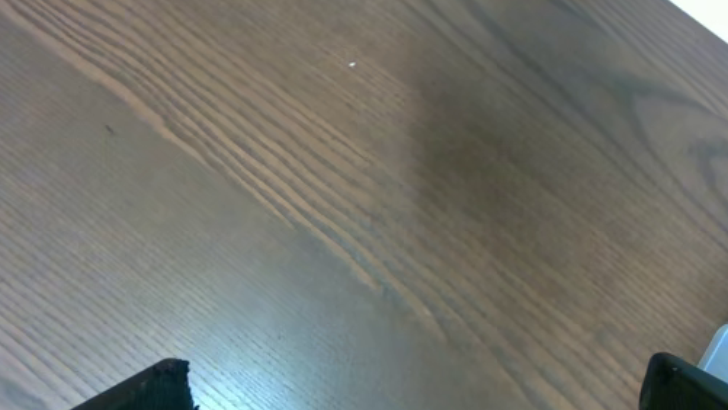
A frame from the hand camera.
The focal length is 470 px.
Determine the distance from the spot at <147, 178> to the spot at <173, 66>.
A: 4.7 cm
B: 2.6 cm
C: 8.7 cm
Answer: C
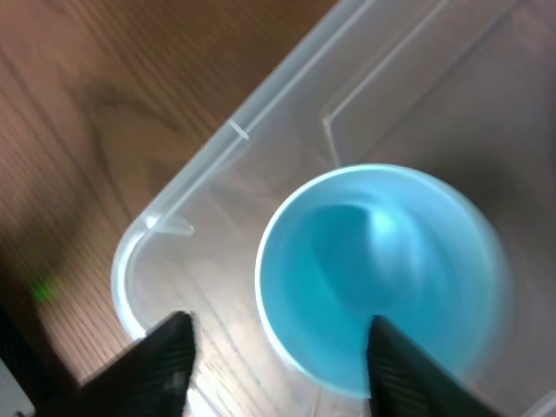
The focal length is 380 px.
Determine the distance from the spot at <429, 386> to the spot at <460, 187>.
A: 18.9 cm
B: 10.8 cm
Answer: A
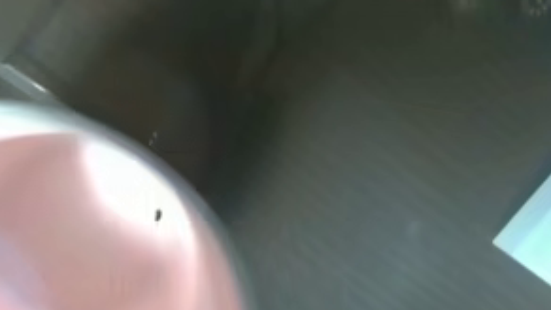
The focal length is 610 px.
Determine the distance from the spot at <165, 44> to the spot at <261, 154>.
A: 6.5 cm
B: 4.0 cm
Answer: B
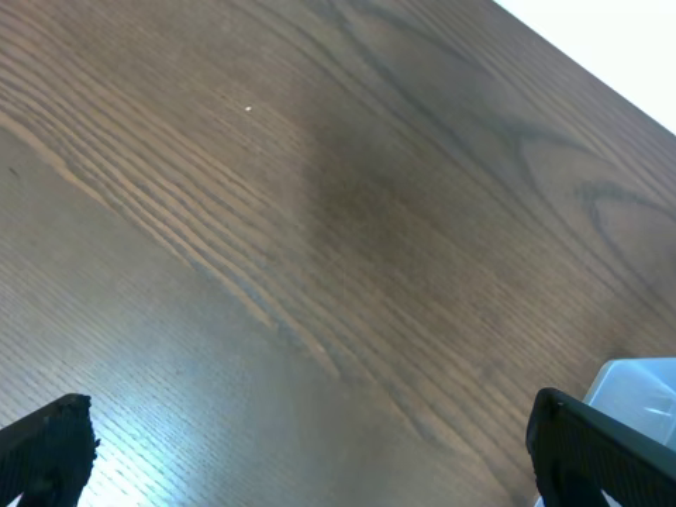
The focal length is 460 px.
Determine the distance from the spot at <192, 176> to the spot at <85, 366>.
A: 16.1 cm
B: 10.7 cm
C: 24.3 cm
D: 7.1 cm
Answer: A
